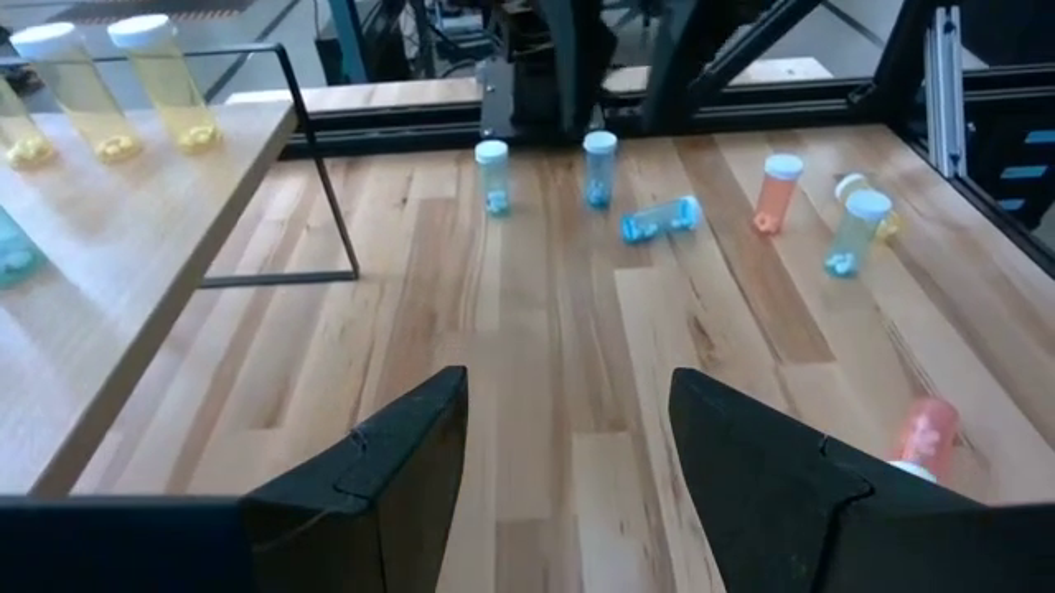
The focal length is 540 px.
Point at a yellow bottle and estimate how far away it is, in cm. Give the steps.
Pixel: (50, 43)
Edges: (60, 105), (99, 75)
Size in pixels = sqrt((99 - 60)^2 + (105 - 75)^2) = 49 px
Physical size ≈ 2.4 cm
Depth = focal length * physical size / size in pixels = 540 * 2.4 / 49 = 26.4 cm
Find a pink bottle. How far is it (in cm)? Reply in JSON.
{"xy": [928, 434], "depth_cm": 28.3}
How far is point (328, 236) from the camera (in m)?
0.464
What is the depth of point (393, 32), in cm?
206.7
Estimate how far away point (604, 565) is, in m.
0.262
